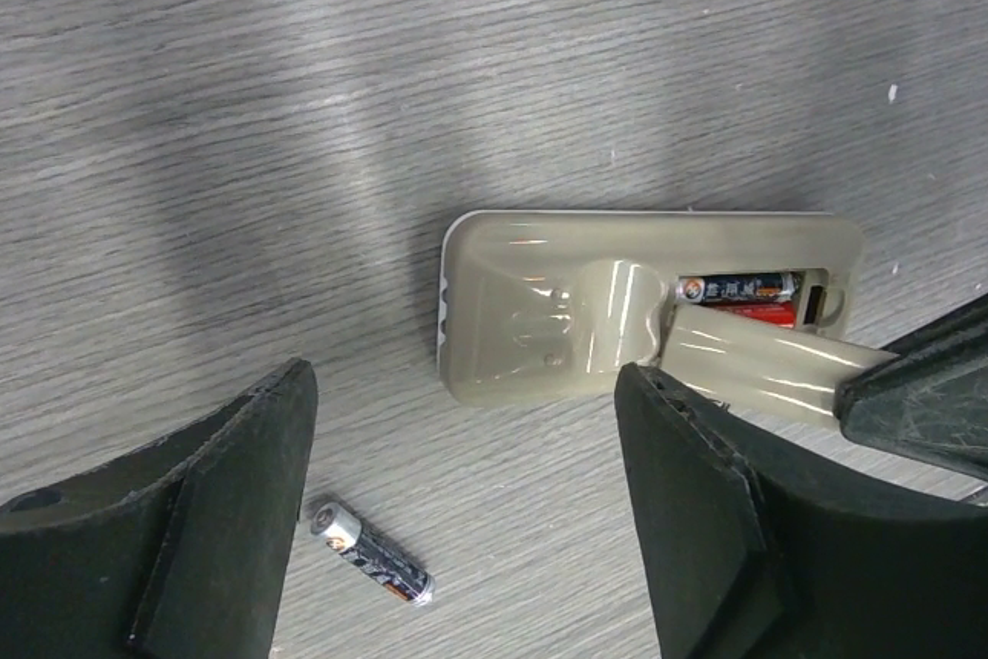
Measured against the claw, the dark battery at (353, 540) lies left.
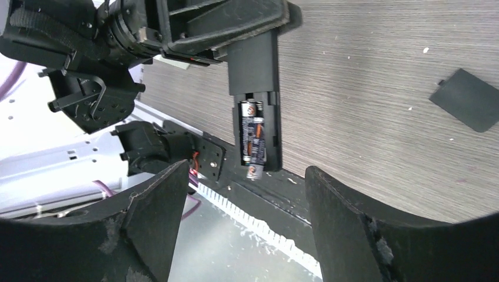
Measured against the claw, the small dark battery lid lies right.
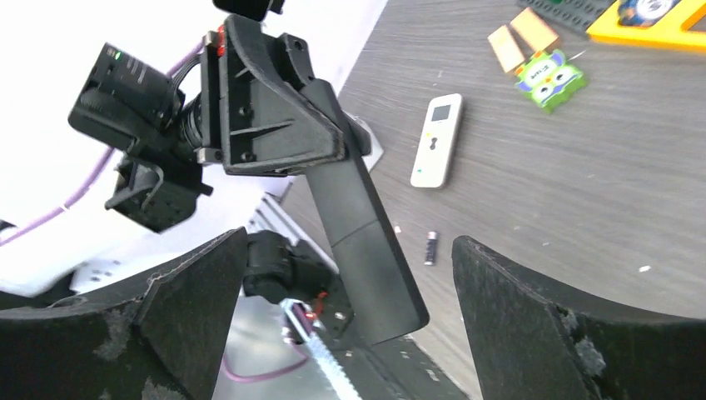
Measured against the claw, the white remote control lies right.
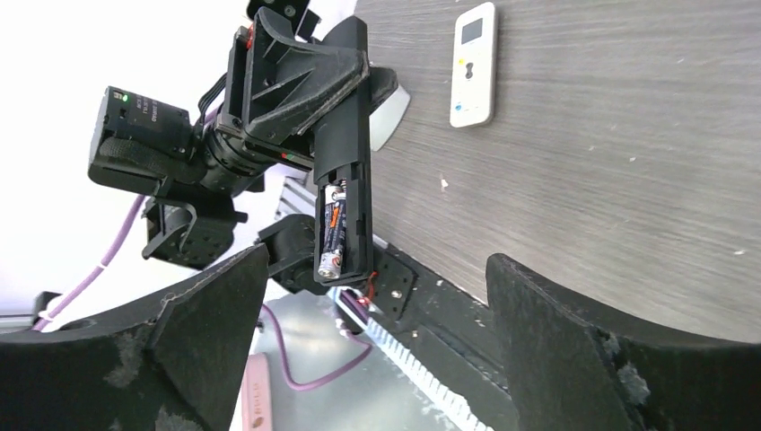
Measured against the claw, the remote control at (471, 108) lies right.
